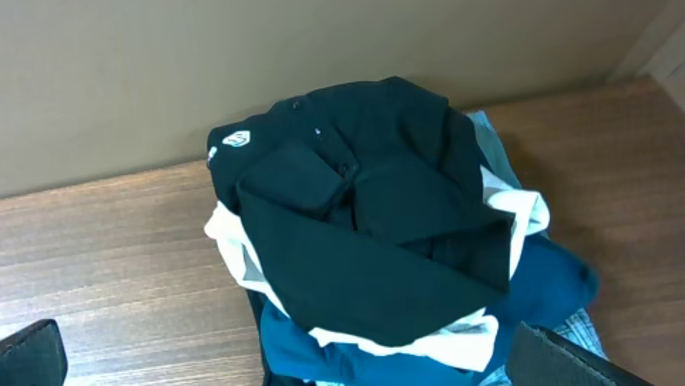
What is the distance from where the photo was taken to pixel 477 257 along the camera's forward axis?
1.089 ft

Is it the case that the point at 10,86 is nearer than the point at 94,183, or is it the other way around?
the point at 10,86

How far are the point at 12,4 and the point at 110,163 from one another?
22.3cm

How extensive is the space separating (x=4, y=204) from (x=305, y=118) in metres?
0.415

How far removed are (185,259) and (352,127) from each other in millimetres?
241

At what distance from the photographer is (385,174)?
340 mm

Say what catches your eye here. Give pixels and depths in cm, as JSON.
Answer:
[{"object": "black T-shirt", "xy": [372, 218], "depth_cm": 32.4}, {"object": "small white logo", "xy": [232, 138], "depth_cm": 36.5}, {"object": "white garment", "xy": [480, 339], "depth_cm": 31.0}]

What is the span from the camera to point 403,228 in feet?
1.055

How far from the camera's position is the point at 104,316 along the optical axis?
1.462ft

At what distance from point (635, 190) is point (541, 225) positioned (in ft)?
0.723

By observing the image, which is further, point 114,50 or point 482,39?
point 482,39

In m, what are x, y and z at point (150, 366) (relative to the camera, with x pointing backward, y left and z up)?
(-0.419, 0.180, -0.162)

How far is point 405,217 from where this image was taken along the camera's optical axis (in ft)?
1.067

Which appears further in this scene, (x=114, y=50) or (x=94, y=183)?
(x=94, y=183)

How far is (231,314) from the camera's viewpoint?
446 millimetres

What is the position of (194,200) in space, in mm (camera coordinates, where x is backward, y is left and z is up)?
(-517, 171, -8)

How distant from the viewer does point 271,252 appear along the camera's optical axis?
312 mm

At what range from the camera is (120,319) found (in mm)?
444
